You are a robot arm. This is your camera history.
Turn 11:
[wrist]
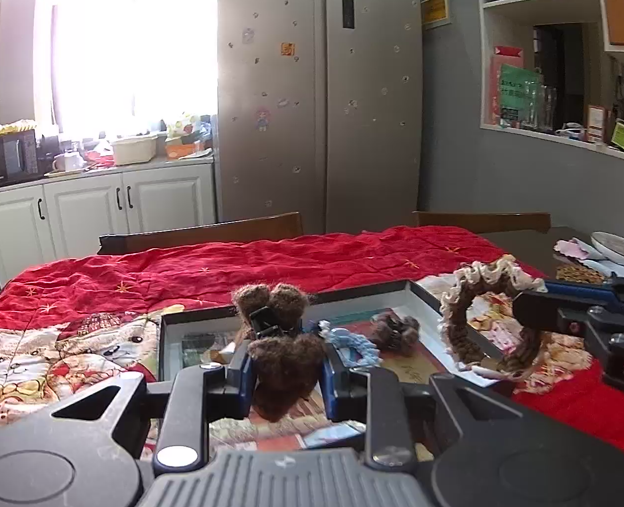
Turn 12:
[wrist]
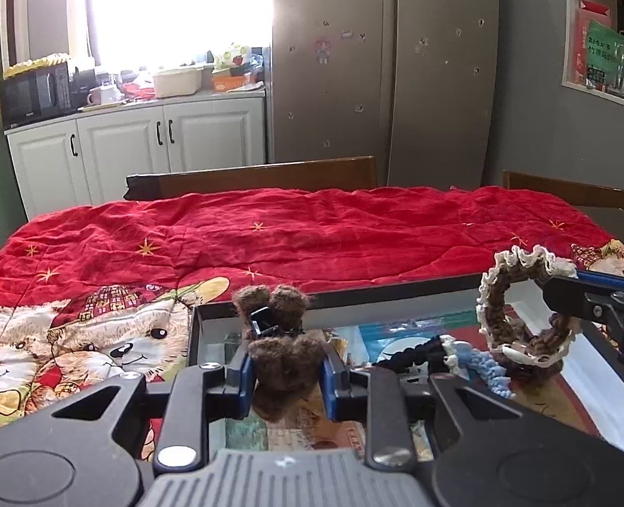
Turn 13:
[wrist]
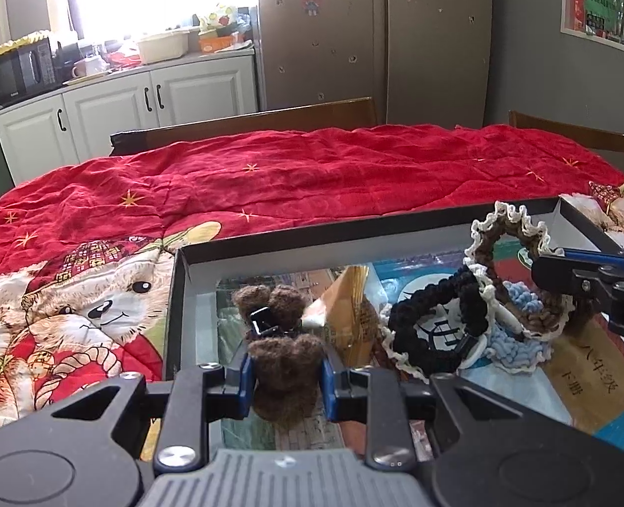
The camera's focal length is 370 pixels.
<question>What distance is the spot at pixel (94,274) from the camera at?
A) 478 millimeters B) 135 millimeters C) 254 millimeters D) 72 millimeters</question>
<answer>C)</answer>
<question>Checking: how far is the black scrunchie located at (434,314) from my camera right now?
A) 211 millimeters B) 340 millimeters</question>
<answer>A)</answer>
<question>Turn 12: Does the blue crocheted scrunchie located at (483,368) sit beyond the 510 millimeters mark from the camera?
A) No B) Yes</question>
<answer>A)</answer>
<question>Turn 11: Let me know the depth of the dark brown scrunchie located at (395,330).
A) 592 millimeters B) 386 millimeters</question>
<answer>B)</answer>
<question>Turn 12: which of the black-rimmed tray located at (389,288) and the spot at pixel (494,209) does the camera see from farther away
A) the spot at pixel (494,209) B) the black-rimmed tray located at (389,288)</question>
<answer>A)</answer>
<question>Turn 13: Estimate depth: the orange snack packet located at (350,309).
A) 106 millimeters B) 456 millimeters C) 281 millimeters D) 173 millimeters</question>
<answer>D)</answer>
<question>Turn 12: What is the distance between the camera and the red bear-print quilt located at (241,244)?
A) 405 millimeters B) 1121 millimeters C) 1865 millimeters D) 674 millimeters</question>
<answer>A)</answer>
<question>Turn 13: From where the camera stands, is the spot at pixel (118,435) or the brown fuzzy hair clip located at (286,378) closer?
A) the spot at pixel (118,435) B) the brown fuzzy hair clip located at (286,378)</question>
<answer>A)</answer>
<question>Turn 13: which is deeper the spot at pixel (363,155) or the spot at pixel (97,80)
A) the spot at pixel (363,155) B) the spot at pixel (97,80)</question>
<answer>B)</answer>
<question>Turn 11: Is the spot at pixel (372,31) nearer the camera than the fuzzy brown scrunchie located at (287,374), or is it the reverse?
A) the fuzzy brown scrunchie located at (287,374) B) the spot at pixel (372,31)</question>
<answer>A)</answer>
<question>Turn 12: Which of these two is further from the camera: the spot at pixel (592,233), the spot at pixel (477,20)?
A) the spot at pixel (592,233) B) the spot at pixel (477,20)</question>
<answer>B)</answer>
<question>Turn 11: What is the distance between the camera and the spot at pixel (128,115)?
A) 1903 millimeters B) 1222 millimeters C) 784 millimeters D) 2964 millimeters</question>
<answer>A)</answer>
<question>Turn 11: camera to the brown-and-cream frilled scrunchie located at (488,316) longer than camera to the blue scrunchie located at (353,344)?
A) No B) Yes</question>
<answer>B)</answer>
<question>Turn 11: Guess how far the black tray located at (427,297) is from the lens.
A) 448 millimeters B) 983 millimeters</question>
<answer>A)</answer>
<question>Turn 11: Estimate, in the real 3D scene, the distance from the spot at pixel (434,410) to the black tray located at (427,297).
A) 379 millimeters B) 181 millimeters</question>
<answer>A)</answer>
